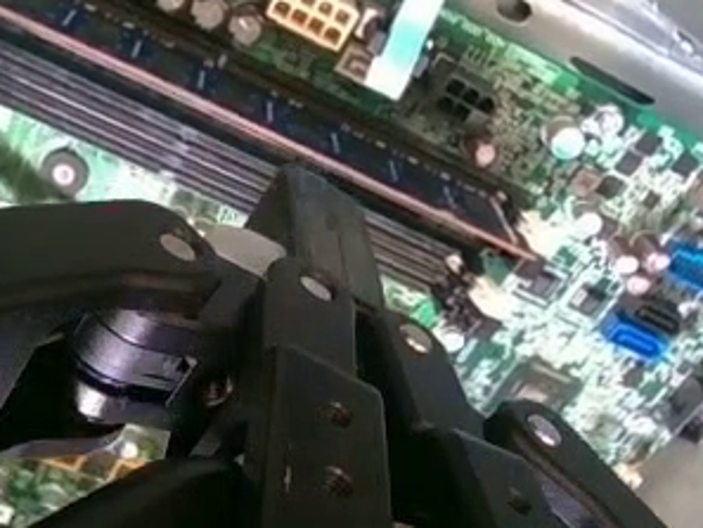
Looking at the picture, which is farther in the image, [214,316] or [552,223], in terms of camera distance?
[552,223]

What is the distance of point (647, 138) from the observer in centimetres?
23.7

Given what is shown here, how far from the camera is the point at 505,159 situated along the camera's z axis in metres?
0.238

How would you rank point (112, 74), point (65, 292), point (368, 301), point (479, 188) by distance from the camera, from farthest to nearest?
point (479, 188)
point (112, 74)
point (368, 301)
point (65, 292)

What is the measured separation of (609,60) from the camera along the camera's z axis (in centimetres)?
23.7

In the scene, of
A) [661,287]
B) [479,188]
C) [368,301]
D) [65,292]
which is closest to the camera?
[65,292]

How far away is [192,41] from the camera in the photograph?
0.674 ft

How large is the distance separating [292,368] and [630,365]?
0.649 ft

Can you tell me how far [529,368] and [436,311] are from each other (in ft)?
0.116

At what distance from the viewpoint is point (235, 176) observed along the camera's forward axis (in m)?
0.227

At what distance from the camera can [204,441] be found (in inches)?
4.10

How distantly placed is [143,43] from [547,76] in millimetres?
96

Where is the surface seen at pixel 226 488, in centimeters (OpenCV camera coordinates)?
(-1.2, 2.1, 8.5)

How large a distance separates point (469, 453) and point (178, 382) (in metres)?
0.036

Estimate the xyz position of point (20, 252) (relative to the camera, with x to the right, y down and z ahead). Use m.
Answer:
(-0.034, -0.001, 0.093)

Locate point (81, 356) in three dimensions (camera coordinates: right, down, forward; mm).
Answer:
(-31, 11, 105)

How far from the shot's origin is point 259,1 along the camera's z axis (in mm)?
208

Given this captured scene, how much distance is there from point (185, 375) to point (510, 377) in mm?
175

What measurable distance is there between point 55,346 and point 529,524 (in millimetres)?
55

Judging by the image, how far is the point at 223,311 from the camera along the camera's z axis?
112 millimetres

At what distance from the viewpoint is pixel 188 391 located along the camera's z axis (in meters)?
0.111

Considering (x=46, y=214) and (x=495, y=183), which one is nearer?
(x=46, y=214)

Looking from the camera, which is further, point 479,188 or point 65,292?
point 479,188
